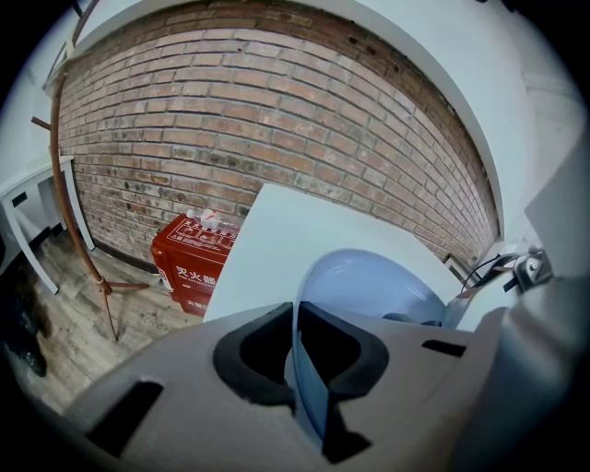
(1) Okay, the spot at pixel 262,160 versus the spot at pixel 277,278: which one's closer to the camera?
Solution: the spot at pixel 277,278
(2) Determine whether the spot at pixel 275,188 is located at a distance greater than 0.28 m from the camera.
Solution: yes
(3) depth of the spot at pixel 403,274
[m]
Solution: 0.166 m
